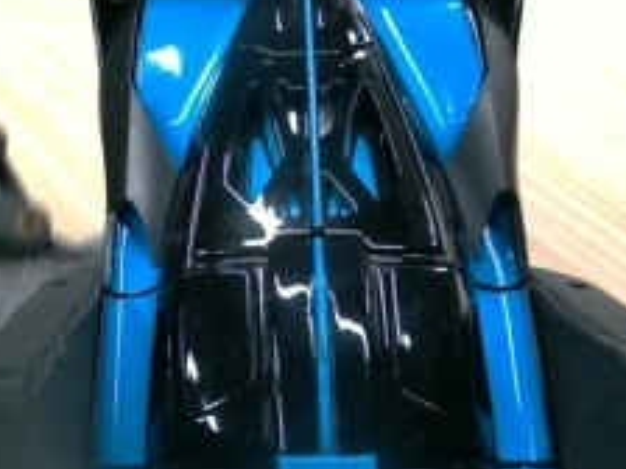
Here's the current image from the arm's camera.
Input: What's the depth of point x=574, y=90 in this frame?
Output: 0.248 meters.
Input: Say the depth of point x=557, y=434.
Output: 0.081 meters.
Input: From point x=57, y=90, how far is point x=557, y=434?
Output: 0.252 meters.
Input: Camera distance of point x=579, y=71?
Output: 0.253 meters.
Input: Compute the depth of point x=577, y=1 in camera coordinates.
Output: 0.275 meters.
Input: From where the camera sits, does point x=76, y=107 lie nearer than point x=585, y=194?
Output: No.
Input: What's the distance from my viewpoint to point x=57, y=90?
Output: 0.265 meters.
